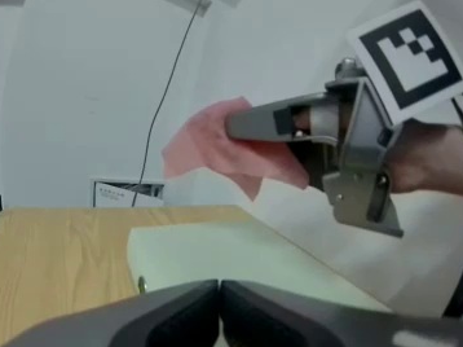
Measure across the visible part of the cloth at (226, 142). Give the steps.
Real size ≈ 9.1 cm
Edges: (217, 103), (237, 185)
Apparent size = √((237 − 217)² + (185 − 103)²) = 84 px
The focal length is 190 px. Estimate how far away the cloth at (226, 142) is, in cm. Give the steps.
Distance from the camera = focal length × real size / apparent size = 190 × 9.1 / 84 = 20.6 cm
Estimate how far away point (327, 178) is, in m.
0.146
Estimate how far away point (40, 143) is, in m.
0.529
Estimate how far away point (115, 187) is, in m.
0.690
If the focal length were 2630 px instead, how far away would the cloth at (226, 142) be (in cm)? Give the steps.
Distance from the camera = focal length × real size / apparent size = 2630 × 9.1 / 84 = 284.9 cm
